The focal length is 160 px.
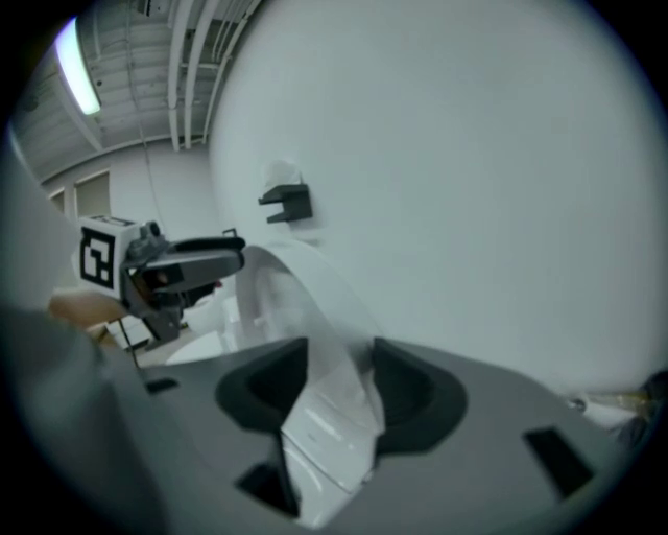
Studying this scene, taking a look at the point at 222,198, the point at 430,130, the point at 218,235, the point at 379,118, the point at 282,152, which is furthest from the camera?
the point at 218,235

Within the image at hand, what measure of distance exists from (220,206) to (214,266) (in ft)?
6.66

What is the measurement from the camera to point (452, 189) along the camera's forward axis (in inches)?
7.79

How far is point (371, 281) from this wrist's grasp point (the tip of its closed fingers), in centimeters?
28.1

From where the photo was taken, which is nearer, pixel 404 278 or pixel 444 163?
pixel 444 163

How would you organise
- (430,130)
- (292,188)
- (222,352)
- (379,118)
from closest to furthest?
1. (430,130)
2. (379,118)
3. (292,188)
4. (222,352)

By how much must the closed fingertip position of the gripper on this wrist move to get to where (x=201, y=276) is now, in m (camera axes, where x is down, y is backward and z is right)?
(-0.040, -0.012, -0.121)

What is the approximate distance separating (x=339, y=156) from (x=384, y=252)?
0.24m

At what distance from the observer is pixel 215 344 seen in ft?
2.38

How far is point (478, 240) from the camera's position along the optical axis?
0.634 feet

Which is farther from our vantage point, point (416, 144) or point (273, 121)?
point (273, 121)

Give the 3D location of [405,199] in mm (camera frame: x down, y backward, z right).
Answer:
(-111, -255, 118)

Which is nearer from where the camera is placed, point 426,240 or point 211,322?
point 426,240

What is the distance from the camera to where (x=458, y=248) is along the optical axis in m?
0.22

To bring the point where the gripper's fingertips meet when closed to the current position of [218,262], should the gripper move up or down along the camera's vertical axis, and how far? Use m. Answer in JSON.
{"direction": "up", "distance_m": 0.052}

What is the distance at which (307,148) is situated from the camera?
0.37m

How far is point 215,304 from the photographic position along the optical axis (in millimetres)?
1380

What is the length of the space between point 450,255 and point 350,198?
0.768 feet

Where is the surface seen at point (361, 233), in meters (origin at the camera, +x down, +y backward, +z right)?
(-0.064, -0.347, 0.051)

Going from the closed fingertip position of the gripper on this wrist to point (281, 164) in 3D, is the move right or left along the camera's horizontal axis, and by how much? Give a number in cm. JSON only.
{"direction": "left", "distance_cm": 16.5}

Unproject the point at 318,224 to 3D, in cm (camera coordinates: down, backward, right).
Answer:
(-10.8, -43.8, -5.8)

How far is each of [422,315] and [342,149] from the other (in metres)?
0.40

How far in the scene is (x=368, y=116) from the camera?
237 millimetres

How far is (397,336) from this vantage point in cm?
36.9

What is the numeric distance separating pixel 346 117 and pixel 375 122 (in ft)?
0.26

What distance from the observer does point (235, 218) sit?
1138 millimetres

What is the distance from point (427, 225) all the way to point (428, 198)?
0.05 meters
